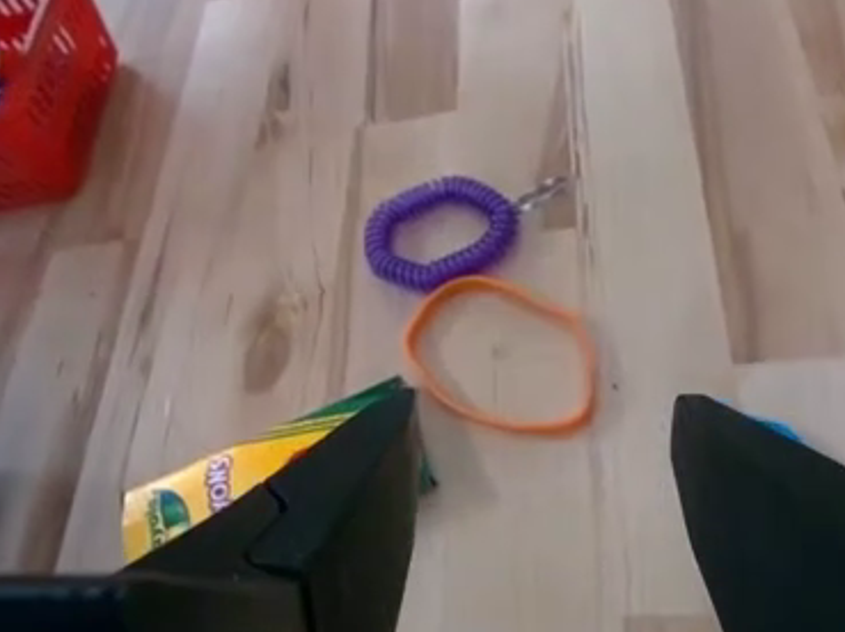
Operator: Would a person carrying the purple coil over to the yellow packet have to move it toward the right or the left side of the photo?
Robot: Left
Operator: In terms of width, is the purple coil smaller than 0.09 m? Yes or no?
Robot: Yes
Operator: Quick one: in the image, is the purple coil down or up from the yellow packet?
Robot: Up
